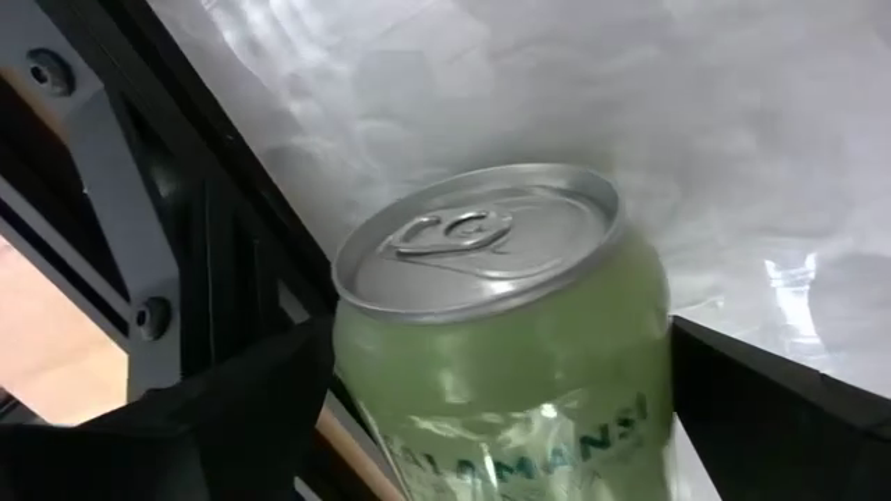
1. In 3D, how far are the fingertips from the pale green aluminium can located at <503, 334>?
About 1.4 in
